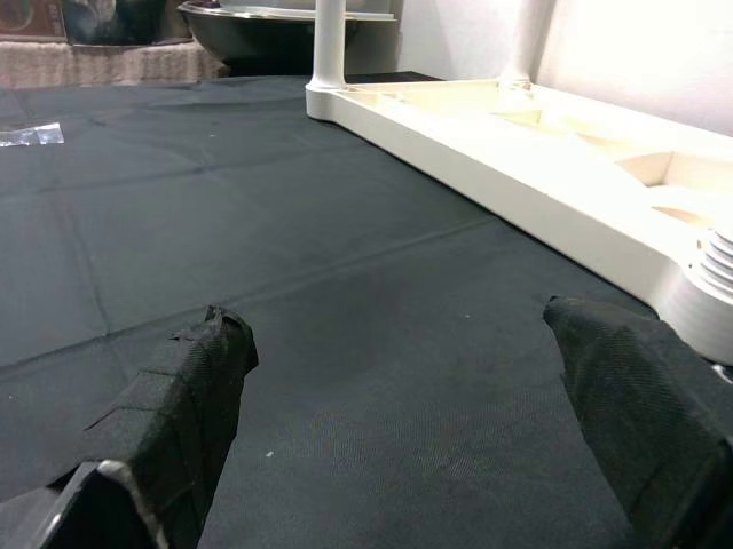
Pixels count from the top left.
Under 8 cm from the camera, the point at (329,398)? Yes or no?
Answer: No
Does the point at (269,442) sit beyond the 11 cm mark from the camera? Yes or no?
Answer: Yes
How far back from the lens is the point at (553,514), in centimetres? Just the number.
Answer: 15.7
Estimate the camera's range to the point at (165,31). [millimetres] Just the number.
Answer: 1057
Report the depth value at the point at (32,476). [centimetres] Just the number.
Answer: 15.4
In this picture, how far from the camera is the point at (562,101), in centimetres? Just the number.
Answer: 63.5
